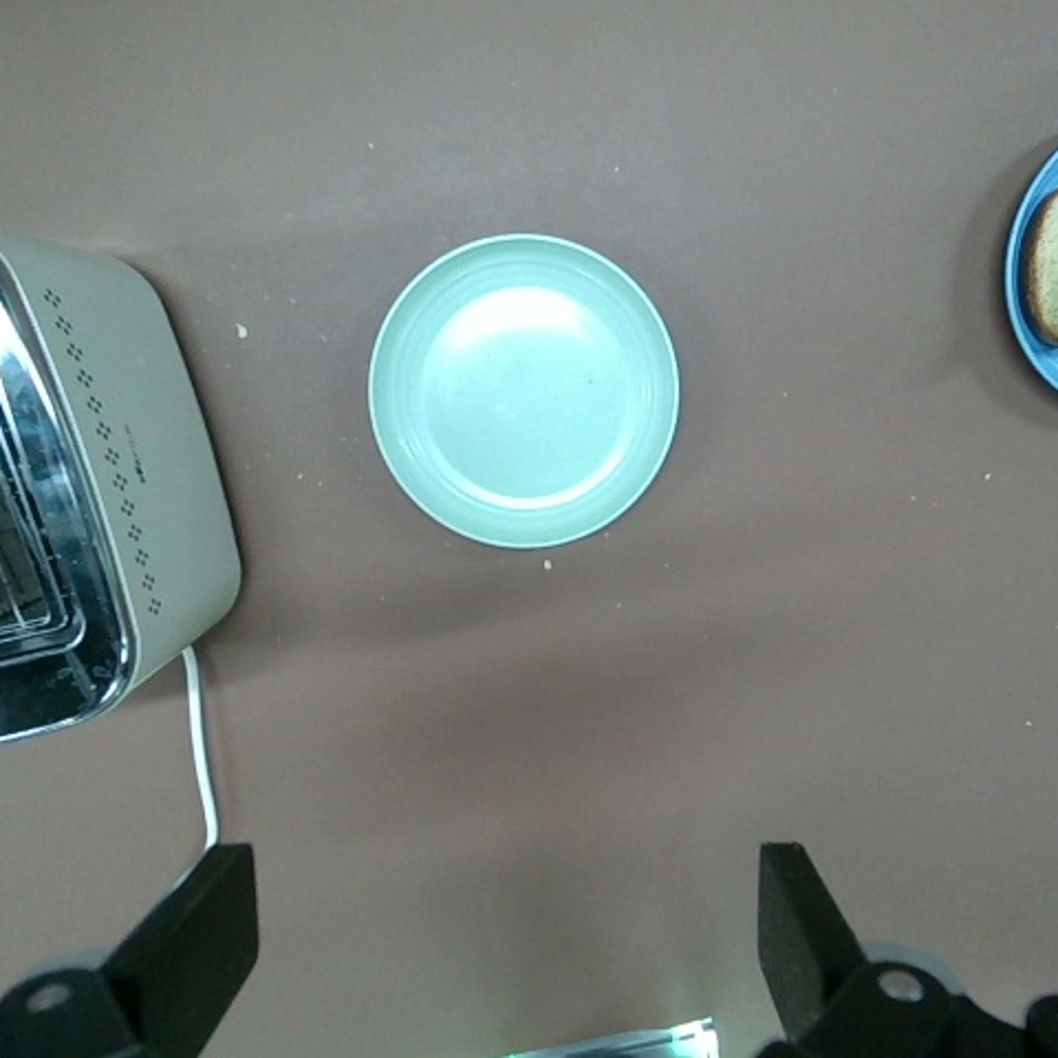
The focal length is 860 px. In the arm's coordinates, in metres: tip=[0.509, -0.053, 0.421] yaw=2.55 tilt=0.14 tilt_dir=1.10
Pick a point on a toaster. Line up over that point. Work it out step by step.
Toaster: at (20, 384)
Going straight down, the gripper lands at: (538, 488)
Gap right in the image ≈ -0.230 m
Gap up in the image ≈ 0.083 m
Image right, in the arm's axes = (cos(yaw), sin(yaw)) = (cos(2.55), sin(2.55)) = (-0.830, 0.558)
Image up, in the arm's axes = (-sin(yaw), cos(yaw)) = (-0.558, -0.830)
Move = gap right × image right + gap up × image up = -0.230 × (-0.830, 0.558) + 0.083 × (-0.558, -0.830) = (0.145, -0.197) m
Target = tip + move = (0.509, -0.053) + (0.145, -0.197) = (0.654, -0.250) m
Distance to move = √(0.145² + (-0.197)²) = 0.245 m
Already lined up (within 0.02 m)? 0.245 ≥ 0.02, so no
